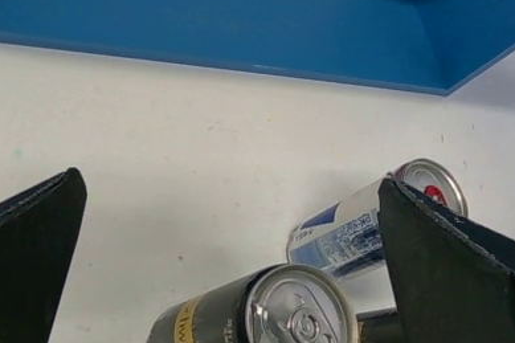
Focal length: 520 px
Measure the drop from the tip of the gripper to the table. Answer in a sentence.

I'd estimate 21.6 cm.

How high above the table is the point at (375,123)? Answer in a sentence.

Its height is 0.0 cm.

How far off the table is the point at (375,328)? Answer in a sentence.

Its height is 9.5 cm.

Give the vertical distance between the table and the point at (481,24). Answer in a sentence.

Its height is 7.7 cm.

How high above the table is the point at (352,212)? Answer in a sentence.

It's 8.4 cm up.

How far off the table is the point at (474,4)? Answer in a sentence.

It's 7.9 cm up.

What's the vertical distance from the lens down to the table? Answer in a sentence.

The camera is at 34.2 cm.

